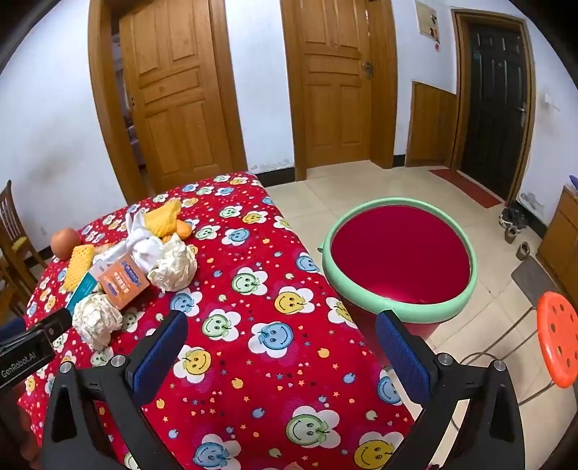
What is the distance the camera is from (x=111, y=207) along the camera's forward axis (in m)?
1.335

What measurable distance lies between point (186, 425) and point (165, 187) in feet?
6.548

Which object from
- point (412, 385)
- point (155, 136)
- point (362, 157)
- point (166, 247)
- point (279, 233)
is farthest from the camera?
point (362, 157)

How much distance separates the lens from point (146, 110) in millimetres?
1265

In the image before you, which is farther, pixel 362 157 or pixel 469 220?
pixel 362 157

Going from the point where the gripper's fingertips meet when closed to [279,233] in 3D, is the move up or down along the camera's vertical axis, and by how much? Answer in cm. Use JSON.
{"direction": "up", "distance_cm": 5.5}

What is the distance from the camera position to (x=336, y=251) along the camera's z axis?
0.350 metres

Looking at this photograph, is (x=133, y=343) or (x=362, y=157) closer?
(x=133, y=343)

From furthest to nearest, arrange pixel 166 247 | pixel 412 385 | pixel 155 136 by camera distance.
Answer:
1. pixel 155 136
2. pixel 166 247
3. pixel 412 385

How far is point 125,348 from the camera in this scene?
167 mm

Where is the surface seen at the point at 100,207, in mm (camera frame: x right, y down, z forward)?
(-1446, -317, 1293)

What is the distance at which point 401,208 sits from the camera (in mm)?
361

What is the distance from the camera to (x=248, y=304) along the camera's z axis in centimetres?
21.1

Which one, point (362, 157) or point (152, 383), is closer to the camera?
point (152, 383)

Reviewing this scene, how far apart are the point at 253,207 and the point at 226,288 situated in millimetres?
166

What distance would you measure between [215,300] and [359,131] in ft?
6.926

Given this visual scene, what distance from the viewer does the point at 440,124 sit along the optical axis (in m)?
1.621

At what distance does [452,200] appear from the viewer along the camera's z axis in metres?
1.388

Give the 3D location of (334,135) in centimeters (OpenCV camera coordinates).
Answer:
(44.5, -100.0, 177.0)

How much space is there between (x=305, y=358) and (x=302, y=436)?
2.57 inches

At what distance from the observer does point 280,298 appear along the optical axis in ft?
0.703

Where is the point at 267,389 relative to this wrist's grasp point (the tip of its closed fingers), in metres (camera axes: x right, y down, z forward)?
(-0.014, 0.072, 0.016)

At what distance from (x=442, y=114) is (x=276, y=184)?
1.892 metres

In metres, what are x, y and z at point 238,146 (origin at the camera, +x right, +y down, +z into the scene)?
(-0.318, -0.698, 1.410)

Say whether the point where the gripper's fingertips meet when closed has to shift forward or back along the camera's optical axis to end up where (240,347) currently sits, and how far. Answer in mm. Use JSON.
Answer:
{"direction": "forward", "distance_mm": 46}

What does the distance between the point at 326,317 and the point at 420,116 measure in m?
2.249

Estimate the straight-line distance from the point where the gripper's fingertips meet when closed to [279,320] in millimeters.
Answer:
71
